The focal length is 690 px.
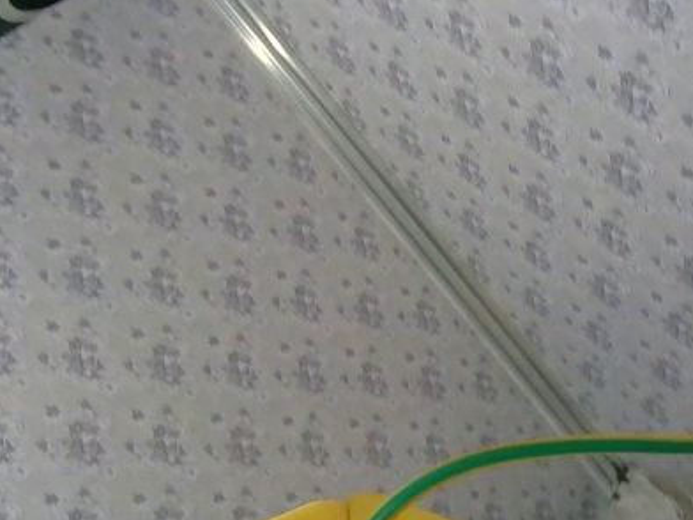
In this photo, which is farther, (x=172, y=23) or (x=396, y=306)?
(x=396, y=306)

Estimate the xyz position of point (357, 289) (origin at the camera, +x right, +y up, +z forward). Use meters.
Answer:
(0.015, -0.037, 0.880)

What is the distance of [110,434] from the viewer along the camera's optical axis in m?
0.720

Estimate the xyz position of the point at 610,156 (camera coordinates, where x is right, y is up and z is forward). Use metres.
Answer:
(0.248, 0.097, 0.649)

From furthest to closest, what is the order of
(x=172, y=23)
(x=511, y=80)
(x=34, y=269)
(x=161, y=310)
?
(x=172, y=23) > (x=161, y=310) > (x=34, y=269) > (x=511, y=80)

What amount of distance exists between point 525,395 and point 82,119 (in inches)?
26.73

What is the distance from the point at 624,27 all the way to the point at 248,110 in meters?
0.455

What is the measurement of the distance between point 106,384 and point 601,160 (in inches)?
21.67

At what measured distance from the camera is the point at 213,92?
0.835 metres

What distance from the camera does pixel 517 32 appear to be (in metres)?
0.626

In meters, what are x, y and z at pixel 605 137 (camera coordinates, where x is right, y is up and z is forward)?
(0.239, 0.113, 0.638)

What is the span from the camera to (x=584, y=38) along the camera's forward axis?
58.6cm

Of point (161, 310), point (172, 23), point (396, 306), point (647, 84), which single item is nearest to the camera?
point (647, 84)

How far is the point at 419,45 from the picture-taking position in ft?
2.344

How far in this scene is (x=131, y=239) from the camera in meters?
0.764

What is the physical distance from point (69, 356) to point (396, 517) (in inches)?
27.61

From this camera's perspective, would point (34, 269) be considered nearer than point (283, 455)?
Yes

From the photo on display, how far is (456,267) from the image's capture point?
0.927 metres

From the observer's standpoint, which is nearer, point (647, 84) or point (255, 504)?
point (647, 84)

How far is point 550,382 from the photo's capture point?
960mm

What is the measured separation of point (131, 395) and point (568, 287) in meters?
0.511

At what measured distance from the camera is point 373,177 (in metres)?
0.892

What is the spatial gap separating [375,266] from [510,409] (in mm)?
281
